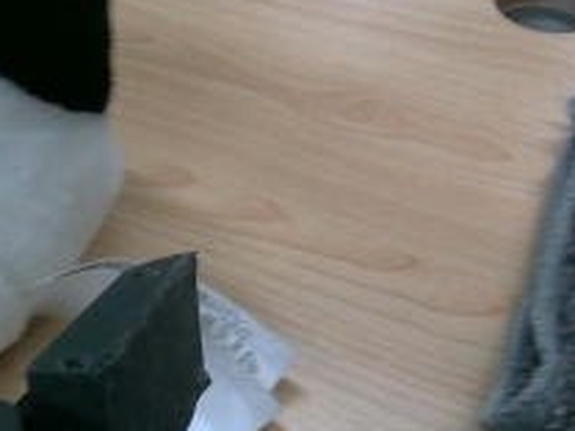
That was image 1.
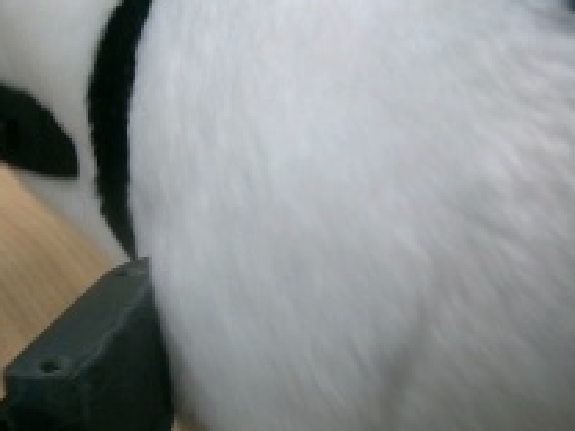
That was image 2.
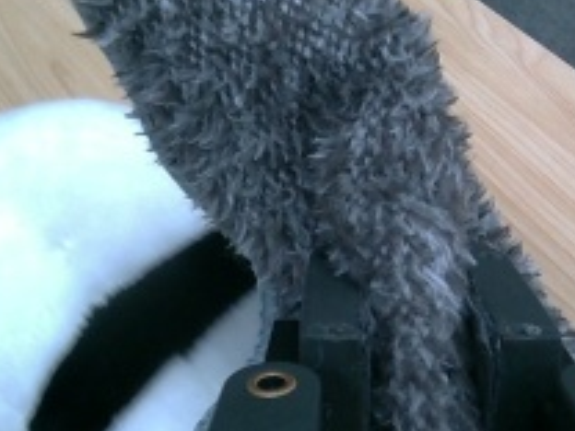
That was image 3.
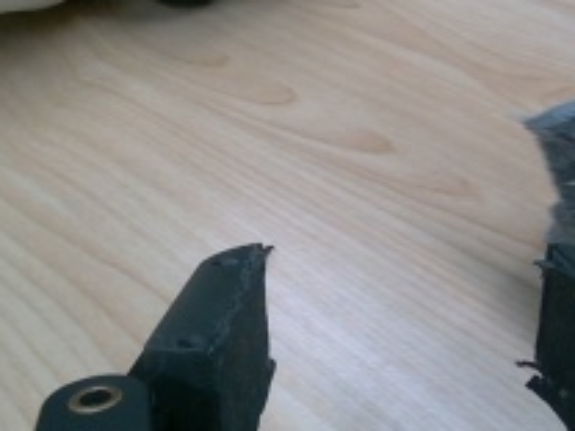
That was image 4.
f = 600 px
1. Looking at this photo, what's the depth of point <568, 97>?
Looks like 22.5 cm.
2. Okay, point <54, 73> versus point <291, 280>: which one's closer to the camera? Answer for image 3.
Point <291, 280>.
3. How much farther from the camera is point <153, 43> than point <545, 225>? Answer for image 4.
That's about 10.0 cm.
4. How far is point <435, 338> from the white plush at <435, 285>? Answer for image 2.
About 0.7 cm, straight-line.
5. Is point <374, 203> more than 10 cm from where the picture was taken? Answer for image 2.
no
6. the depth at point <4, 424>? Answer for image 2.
7.0 cm, roughly.
